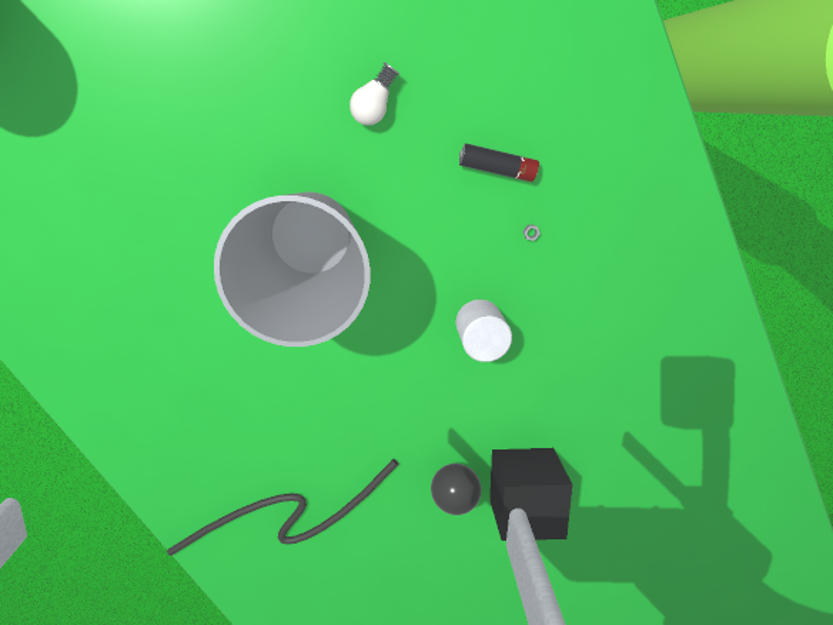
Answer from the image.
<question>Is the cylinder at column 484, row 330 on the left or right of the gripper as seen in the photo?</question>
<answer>right</answer>
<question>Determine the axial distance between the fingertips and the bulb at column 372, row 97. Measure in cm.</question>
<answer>approx. 27.8 cm</answer>
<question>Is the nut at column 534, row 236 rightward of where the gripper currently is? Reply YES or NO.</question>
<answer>YES</answer>
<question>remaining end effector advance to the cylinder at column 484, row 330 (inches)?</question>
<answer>approx. 10.4 in</answer>
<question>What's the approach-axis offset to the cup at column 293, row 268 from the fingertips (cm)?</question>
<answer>approx. 29.6 cm</answer>
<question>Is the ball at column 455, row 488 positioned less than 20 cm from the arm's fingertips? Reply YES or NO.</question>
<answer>NO</answer>
